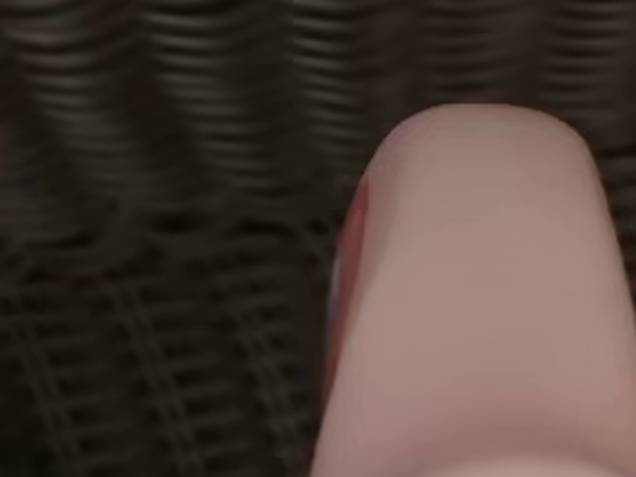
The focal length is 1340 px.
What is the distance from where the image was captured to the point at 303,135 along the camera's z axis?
267 millimetres

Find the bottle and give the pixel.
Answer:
(480,416)

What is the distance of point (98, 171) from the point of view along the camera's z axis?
0.27 m

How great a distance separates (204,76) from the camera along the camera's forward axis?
0.25 m

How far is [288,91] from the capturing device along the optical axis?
256 millimetres

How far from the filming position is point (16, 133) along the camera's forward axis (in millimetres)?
251
